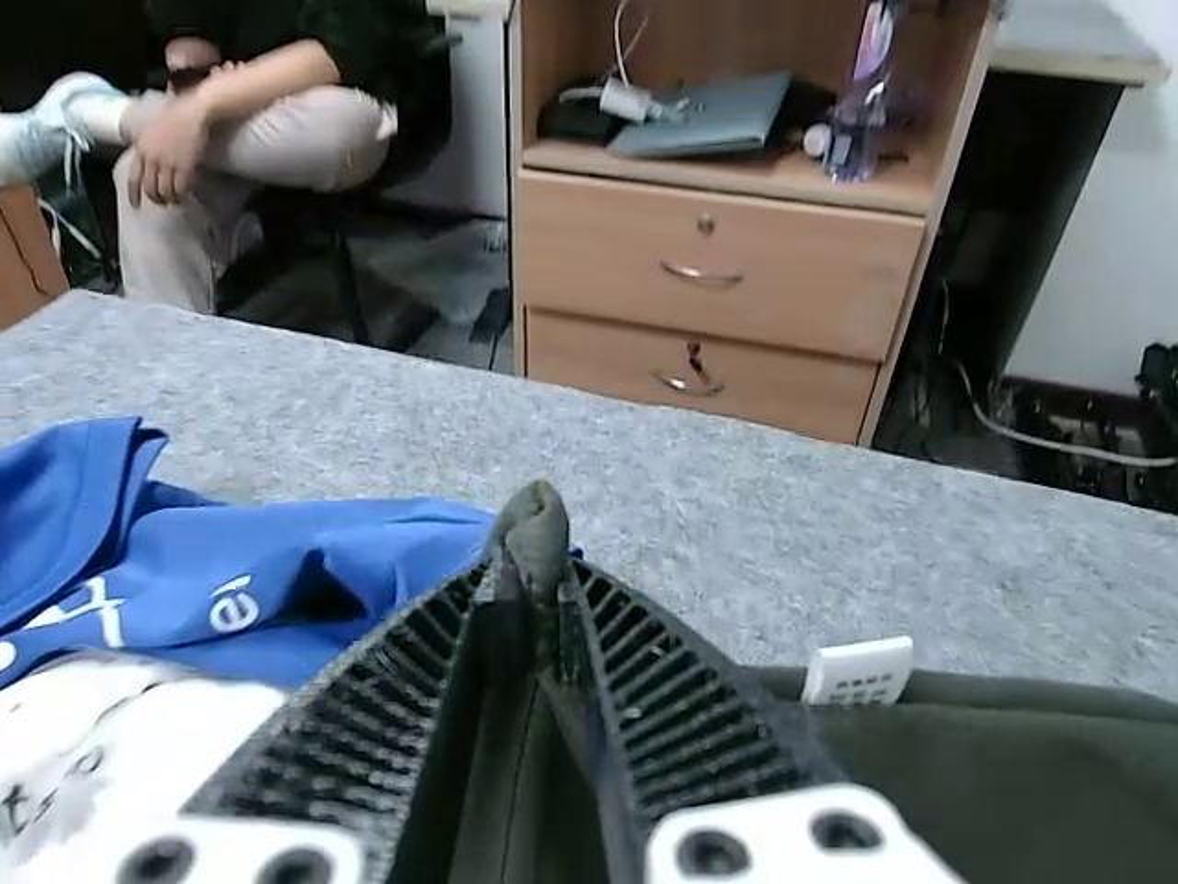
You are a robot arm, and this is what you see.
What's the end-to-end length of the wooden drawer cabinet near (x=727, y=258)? approximately 48.2 centimetres
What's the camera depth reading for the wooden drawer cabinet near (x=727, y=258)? approximately 104.4 centimetres
